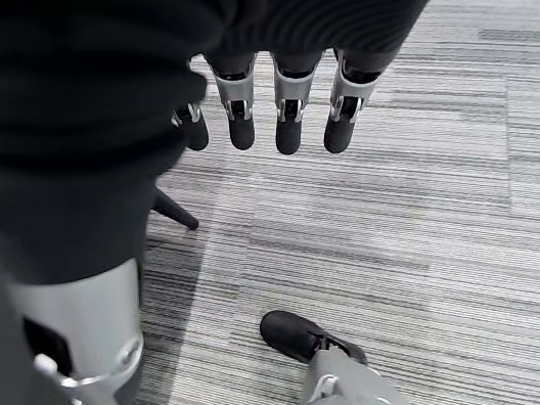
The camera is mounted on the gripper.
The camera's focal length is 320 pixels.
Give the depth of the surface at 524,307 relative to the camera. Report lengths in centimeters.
Somewhere near 50.9 cm.
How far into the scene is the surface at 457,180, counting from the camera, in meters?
The depth is 0.594 m.
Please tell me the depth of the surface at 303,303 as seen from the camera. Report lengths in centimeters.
Depth: 56.4 cm.
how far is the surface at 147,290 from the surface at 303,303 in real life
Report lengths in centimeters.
30.3 cm or so.
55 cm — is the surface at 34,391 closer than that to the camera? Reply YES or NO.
YES
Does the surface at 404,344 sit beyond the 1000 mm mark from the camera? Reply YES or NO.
NO
